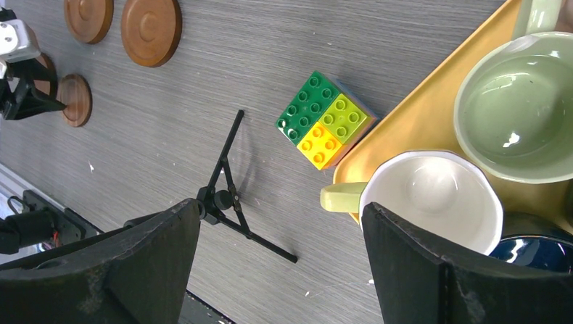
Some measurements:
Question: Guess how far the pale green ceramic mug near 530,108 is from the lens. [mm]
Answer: 251 mm

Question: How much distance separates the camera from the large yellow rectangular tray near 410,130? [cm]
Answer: 29.8 cm

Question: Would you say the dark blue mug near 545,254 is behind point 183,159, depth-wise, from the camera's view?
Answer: no

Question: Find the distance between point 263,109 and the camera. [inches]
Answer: 14.6 in

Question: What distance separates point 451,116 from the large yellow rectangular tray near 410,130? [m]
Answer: 0.036 m

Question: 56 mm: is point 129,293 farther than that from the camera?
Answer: yes

